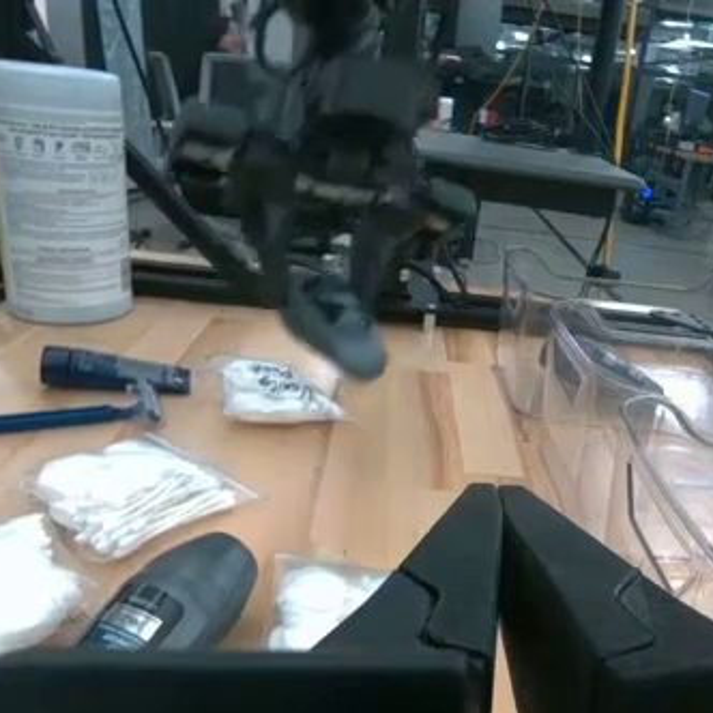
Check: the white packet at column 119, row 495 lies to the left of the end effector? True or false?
True.

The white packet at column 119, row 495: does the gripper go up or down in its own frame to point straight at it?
Down.

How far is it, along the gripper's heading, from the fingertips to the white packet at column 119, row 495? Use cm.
22.4cm.

